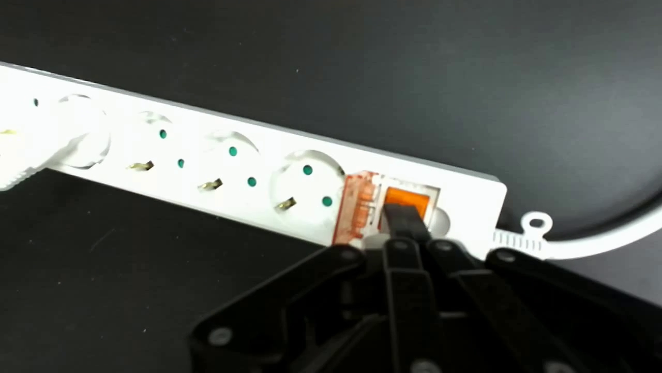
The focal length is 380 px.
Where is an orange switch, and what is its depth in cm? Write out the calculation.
Position in the image: (415, 198)
Edges: (385, 194), (426, 207)
Size in pixels = √((426 - 385)² + (207 - 194)²) = 43 px
Physical size ≈ 2.0 cm
Depth = focal length · physical size / size in pixels = 380 · 2.0 / 43 = 17.7 cm
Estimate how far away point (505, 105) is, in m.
0.196
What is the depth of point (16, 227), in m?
0.263
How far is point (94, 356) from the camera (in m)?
0.262
